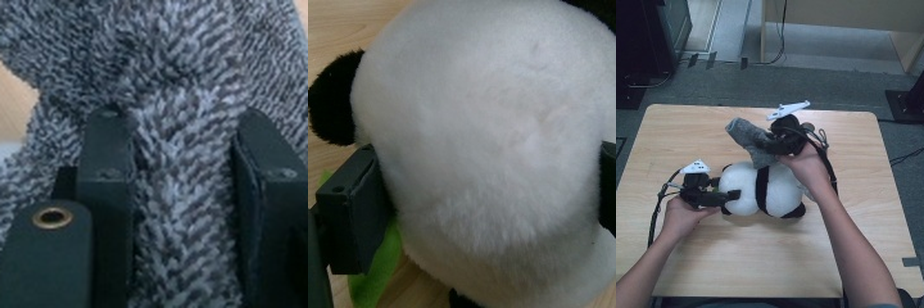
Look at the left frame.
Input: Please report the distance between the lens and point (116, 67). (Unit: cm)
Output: 8.9 centimetres.
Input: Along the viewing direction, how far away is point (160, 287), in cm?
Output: 7.8 centimetres.
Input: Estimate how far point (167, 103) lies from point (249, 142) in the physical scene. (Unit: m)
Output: 0.016 metres.
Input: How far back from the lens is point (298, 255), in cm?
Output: 7.3 centimetres.
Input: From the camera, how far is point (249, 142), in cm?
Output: 8.2 centimetres.
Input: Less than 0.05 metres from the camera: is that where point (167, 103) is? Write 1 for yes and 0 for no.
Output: 0
